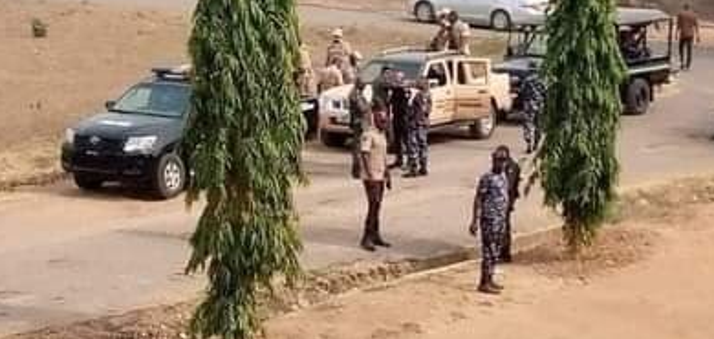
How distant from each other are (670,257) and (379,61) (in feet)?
28.8

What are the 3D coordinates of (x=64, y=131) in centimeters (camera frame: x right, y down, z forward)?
(-463, -61, 2885)

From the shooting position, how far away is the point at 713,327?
60.7 feet

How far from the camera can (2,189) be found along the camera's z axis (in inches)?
1000

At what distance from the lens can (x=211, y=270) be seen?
16.7 m

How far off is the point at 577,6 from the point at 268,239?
663 cm

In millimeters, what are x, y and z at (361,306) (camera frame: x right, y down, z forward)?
(47, 1402, 18567)

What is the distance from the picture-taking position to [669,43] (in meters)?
39.3

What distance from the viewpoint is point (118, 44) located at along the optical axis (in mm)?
41625

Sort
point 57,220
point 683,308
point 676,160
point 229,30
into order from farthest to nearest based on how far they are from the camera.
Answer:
point 676,160
point 57,220
point 683,308
point 229,30

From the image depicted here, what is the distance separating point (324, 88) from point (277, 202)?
516 inches

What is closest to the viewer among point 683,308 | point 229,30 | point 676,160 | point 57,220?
point 229,30

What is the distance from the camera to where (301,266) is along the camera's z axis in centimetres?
1887

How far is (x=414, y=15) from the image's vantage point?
167ft

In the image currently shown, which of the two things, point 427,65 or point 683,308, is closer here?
point 683,308

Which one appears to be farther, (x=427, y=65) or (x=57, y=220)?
(x=427, y=65)

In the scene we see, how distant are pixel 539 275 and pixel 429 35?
83.8 ft

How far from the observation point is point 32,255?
2067 centimetres

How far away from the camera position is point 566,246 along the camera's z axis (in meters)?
22.1

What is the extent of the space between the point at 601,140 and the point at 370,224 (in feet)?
10.0

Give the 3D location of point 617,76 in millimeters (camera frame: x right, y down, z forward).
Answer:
(3173, -1135, 22033)

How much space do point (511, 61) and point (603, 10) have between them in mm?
11520
